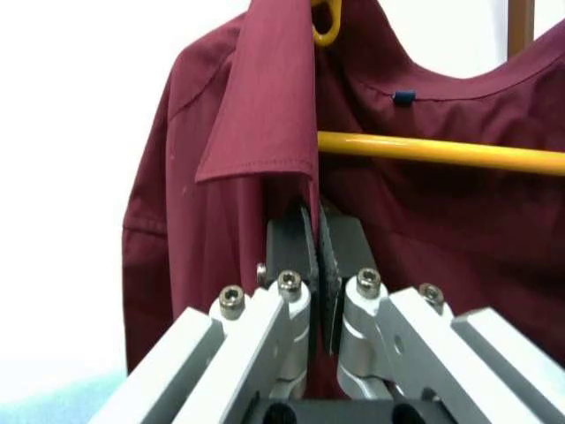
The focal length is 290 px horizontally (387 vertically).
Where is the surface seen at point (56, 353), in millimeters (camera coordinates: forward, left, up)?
(535, 419, -198)

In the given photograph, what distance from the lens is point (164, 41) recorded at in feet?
1.799

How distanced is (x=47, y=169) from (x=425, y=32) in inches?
34.15

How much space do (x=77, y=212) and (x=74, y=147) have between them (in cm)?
9.3

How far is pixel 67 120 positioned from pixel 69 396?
1.216 feet

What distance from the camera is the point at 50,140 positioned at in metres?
0.526

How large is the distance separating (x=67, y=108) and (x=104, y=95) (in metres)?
0.066

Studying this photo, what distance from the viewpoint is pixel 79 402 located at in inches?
19.34

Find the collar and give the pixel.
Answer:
(265, 106)

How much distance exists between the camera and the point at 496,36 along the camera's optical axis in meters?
0.763

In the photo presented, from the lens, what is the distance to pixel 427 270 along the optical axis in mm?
186

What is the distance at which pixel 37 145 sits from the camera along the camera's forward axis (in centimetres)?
51.9

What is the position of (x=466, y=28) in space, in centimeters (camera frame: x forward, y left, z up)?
(74.1, -49.6, 36.5)

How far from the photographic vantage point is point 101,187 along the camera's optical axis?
22.11 inches

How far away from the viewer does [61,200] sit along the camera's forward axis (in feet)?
1.759
